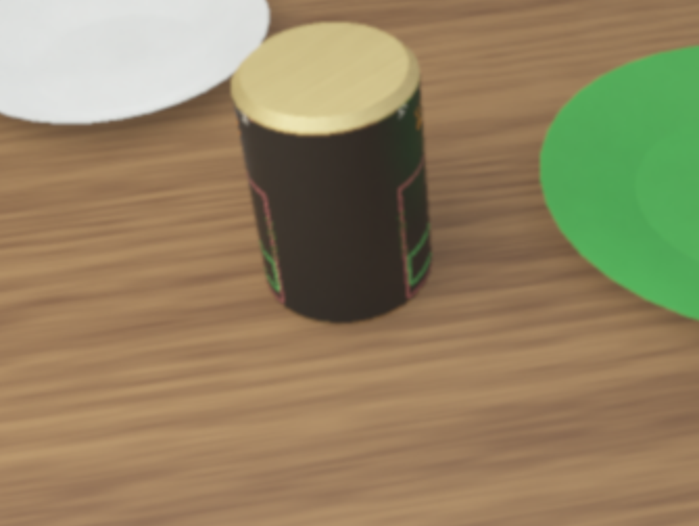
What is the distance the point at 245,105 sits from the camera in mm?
468

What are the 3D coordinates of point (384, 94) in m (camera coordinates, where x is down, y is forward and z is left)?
(-0.064, 0.461, -0.013)

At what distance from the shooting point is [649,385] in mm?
488

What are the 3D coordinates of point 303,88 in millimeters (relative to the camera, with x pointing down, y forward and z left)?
(-67, 469, 18)

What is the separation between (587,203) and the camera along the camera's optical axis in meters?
0.552

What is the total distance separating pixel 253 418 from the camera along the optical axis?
49.7 centimetres

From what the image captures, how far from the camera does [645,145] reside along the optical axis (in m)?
0.592

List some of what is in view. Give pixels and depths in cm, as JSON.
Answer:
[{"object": "can", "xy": [336, 170], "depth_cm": 46.6}]

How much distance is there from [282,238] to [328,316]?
0.139 feet

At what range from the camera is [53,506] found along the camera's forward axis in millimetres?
476

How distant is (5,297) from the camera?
1.846 ft

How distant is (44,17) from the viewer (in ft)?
2.353
